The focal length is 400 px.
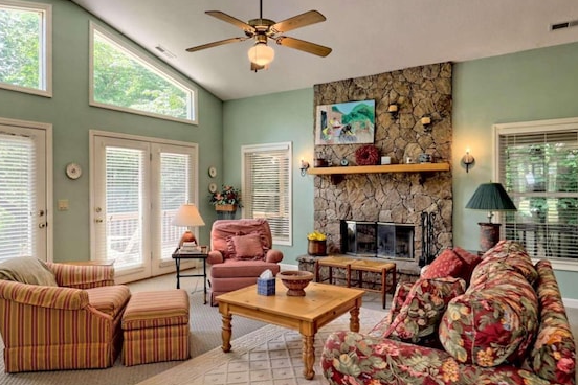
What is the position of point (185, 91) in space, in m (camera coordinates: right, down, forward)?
(-1.79, -1.75, 6.84)

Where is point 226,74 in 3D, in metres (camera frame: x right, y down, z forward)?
(-1.02, -1.92, 6.48)

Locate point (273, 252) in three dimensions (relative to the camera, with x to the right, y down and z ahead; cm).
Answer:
(-20, 76, 502)

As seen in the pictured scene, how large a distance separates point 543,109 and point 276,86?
3791 millimetres

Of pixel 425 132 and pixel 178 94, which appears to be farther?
pixel 178 94

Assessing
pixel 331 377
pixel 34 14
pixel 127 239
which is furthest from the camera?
pixel 127 239

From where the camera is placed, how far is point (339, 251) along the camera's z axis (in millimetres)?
6254

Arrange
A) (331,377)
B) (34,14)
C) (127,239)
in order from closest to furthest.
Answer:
1. (331,377)
2. (34,14)
3. (127,239)

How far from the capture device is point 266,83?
6.62 m

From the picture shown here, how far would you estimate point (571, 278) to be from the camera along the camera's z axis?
15.8 feet

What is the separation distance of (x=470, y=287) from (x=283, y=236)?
4.88 m

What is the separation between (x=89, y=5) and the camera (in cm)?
511

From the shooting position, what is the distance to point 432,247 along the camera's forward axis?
555 centimetres

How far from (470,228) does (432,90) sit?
75.7 inches

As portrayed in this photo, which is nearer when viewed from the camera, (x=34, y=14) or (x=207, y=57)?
(x=34, y=14)

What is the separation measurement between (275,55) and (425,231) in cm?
326

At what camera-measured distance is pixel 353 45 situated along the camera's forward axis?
5254 mm

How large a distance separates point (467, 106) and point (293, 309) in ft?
12.7

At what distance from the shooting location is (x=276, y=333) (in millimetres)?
3762

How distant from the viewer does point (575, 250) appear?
15.8ft

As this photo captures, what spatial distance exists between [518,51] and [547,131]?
1038 millimetres

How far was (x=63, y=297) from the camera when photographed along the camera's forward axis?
283 cm

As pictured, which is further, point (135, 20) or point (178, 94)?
point (178, 94)
